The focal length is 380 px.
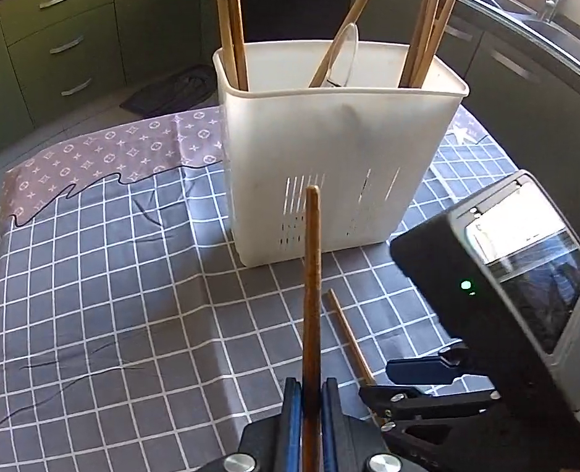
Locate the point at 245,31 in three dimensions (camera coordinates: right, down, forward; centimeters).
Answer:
(-18.7, -84.5, 139.9)

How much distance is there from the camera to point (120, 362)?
9.54 inches

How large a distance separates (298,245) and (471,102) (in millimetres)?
763

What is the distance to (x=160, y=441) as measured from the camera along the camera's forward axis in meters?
0.212

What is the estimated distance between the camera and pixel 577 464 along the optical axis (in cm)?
7.4

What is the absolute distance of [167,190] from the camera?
0.344 meters

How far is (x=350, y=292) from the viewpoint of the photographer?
29.2cm

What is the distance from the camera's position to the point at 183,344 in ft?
0.840

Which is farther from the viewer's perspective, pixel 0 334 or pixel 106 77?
pixel 106 77

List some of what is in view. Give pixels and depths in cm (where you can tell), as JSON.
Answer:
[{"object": "sink", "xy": [574, 47], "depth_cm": 79.8}, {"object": "wooden chopstick", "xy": [312, 288]}, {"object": "white plastic utensil holder", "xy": [336, 152], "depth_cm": 21.8}]

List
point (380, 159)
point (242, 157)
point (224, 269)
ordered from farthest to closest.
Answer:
1. point (224, 269)
2. point (380, 159)
3. point (242, 157)

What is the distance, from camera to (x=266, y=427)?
0.092 m

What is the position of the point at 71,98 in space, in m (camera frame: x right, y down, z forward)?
(-0.982, -0.658, 1.444)

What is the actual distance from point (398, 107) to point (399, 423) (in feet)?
0.544

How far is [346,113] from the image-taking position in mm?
194

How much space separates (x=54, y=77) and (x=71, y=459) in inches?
64.56

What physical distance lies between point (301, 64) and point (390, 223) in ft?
0.474

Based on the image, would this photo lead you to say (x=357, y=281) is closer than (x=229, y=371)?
No
